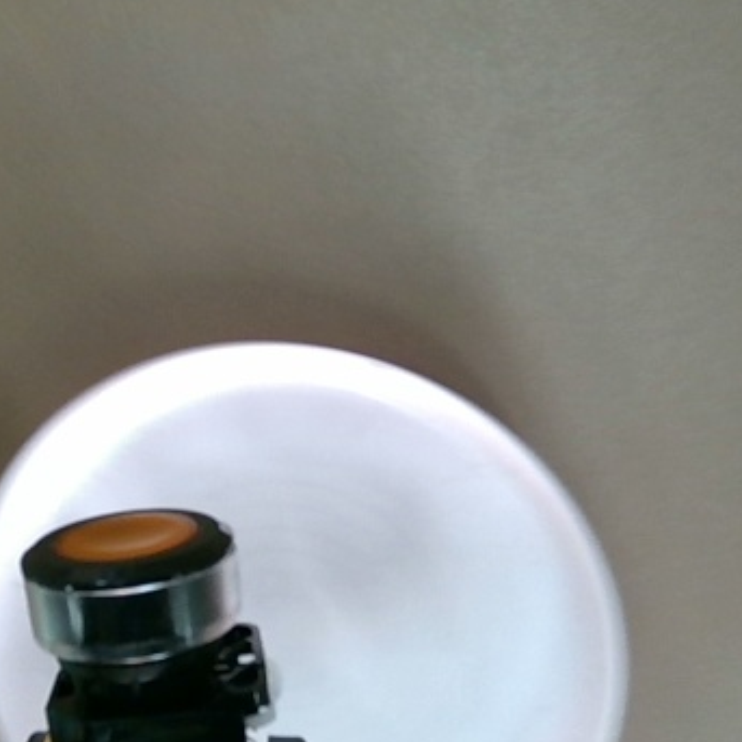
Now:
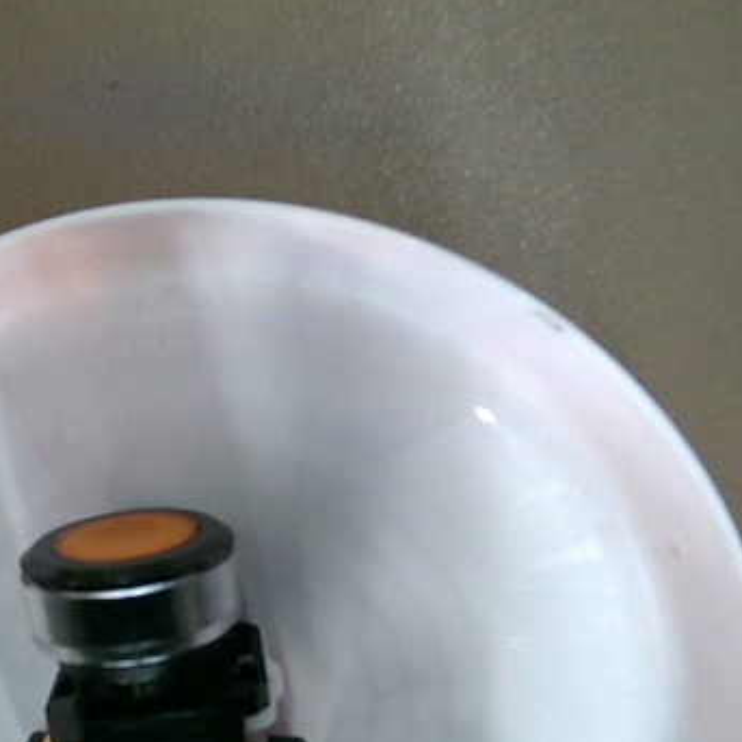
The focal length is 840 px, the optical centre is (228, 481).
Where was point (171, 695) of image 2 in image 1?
moved
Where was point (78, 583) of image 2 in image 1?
moved
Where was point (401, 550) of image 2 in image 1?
[351, 509]
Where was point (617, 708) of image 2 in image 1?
[516, 572]
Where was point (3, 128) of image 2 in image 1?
[53, 332]
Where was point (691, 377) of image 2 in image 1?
[494, 355]
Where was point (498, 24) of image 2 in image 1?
[306, 191]
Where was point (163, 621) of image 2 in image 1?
moved
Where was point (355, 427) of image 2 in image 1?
[300, 443]
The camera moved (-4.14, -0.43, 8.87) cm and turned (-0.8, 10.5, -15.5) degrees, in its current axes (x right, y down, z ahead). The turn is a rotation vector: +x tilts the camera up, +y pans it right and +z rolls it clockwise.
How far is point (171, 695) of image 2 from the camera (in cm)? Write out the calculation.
In image 1: it moved, so can't triangulate
Depth by eye ≈ 13.3 cm
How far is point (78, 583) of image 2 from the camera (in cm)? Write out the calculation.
In image 1: it moved, so can't triangulate
Depth by eye ≈ 12.4 cm
